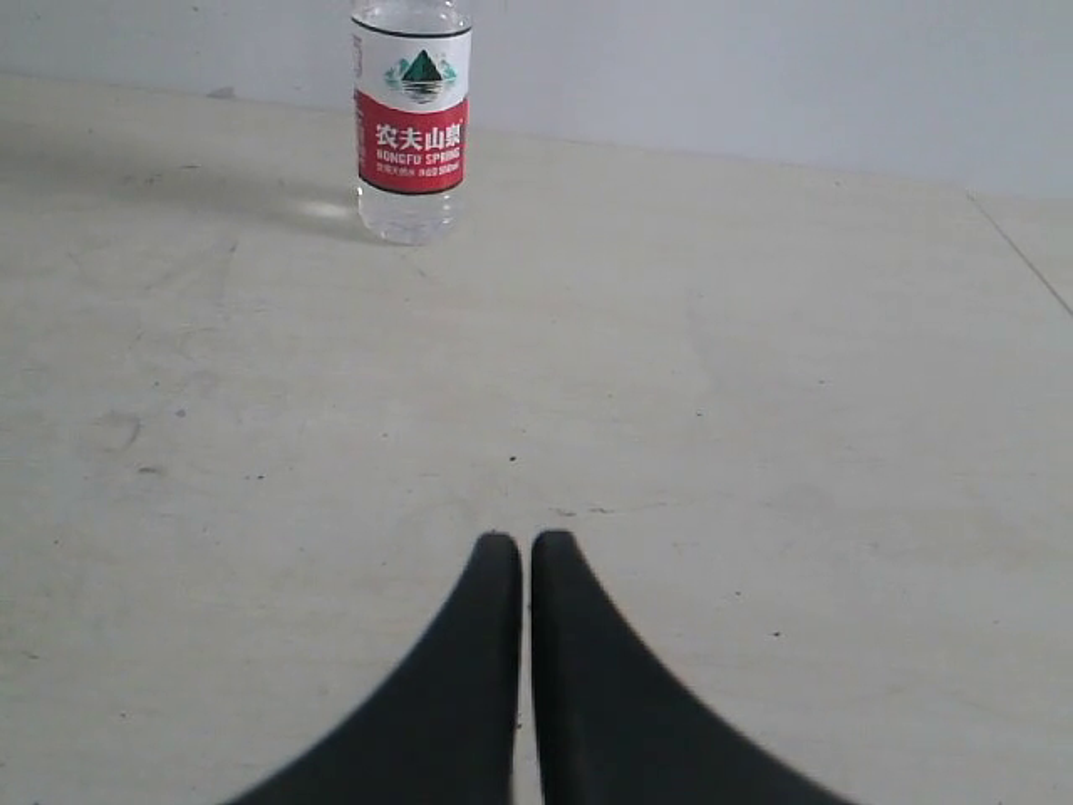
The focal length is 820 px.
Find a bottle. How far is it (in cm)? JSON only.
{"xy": [411, 42], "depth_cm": 42.2}
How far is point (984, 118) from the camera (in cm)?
62.1
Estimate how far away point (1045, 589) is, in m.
0.34
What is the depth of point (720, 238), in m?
0.55
